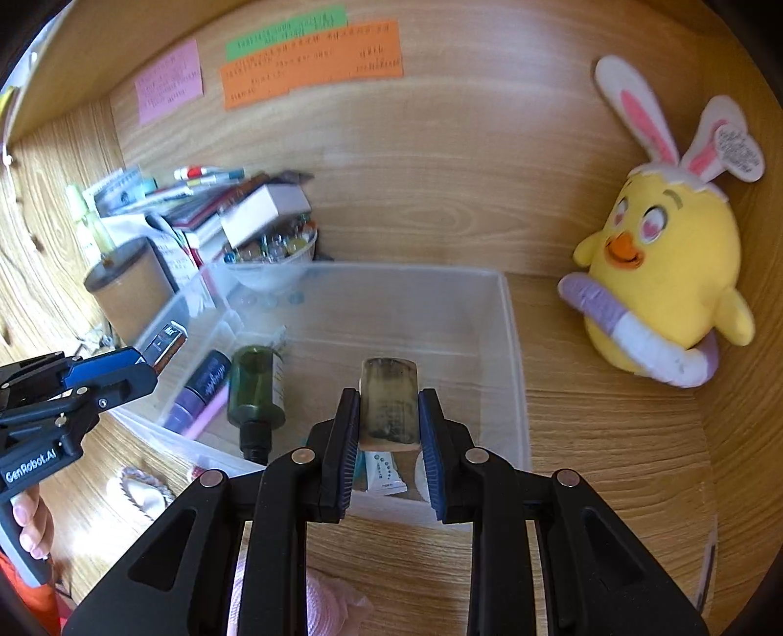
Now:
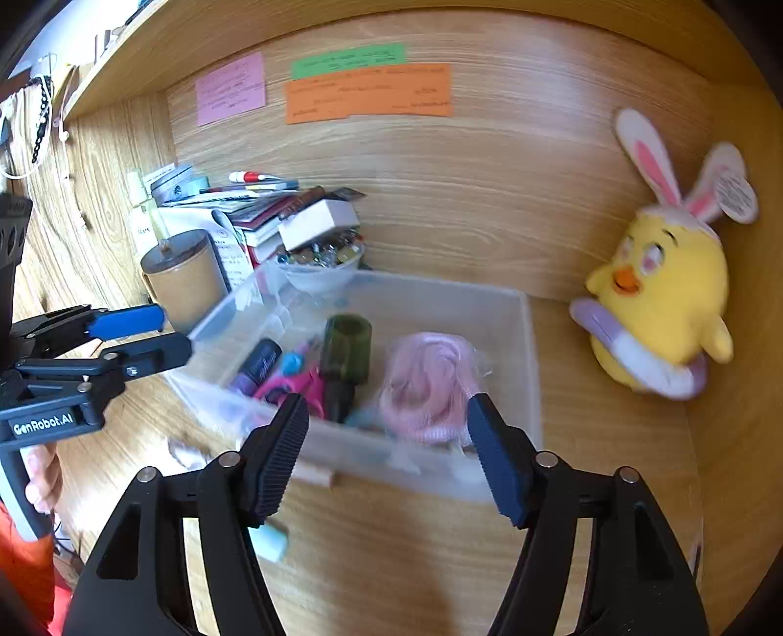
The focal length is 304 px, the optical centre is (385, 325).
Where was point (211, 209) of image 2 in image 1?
[146, 214]
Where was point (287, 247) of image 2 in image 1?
[233, 244]
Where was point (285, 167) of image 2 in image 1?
[228, 156]
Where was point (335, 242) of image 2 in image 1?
[286, 231]
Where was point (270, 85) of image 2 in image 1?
[206, 71]
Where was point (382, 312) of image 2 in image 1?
[337, 308]
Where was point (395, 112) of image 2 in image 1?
[339, 80]
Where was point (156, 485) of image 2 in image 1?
on the gripper
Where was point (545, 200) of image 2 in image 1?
[520, 163]
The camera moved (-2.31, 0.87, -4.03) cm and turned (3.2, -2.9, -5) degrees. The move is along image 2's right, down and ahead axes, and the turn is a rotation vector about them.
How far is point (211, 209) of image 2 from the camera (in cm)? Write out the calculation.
Same point in image 1: (146, 214)
Lens distortion: too large to triangulate
Depth by eye ~ 25.6 cm
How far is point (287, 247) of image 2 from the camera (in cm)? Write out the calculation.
Same point in image 1: (233, 244)
Lens distortion: too large to triangulate
Depth by eye ~ 33.1 cm
